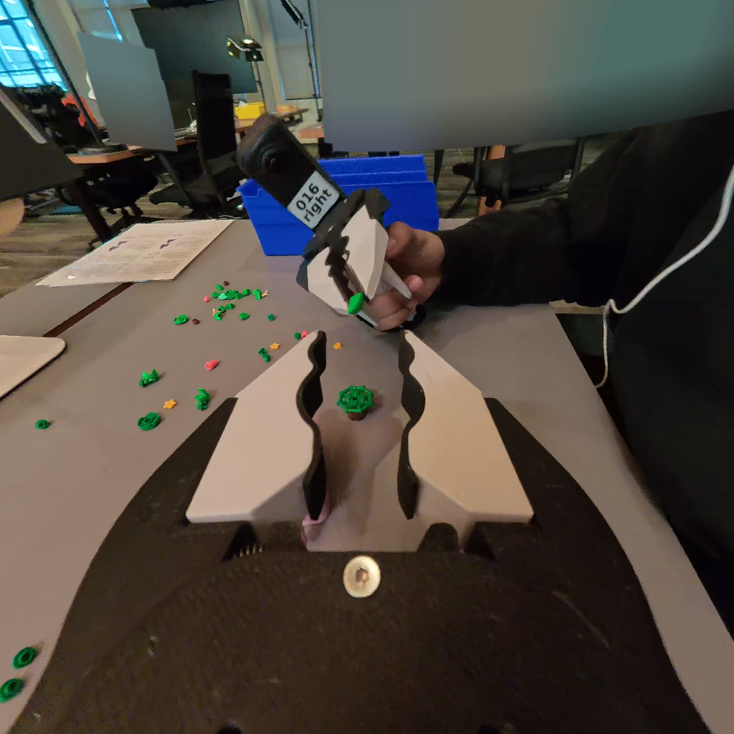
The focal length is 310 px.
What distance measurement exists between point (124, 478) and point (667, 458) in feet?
1.174

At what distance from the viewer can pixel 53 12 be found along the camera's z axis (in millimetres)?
4729

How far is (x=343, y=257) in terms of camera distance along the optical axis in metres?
0.232

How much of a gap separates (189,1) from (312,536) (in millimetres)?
6898

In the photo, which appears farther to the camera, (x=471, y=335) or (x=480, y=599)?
(x=471, y=335)

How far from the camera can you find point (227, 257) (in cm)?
52.1

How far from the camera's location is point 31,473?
0.760ft

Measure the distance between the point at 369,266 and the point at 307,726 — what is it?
0.536 feet

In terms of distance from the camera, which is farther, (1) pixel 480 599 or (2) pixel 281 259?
(2) pixel 281 259

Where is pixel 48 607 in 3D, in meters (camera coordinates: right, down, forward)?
(-0.174, 0.132, 0.168)

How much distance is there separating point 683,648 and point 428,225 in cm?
47.2

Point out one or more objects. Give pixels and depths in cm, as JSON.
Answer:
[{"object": "grey tabletop", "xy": [99, 457], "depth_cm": 23.9}, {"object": "short brown stub", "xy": [356, 417], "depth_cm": 24.8}, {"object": "printed paper sheet", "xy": [143, 254], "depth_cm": 54.5}, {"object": "blue plastic bin", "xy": [401, 196], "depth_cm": 43.0}]

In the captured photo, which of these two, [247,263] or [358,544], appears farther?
[247,263]

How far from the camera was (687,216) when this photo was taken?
225mm

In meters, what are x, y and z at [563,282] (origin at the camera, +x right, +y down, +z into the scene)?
(0.226, -0.097, 0.354)

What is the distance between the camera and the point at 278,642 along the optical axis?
0.142 ft

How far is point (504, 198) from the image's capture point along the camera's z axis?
157.3 centimetres

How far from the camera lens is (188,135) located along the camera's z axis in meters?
2.256
